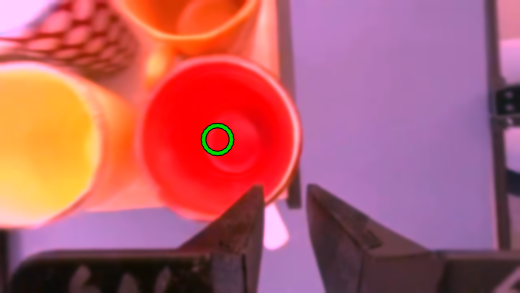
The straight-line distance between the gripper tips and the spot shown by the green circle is 9.4 centimetres.
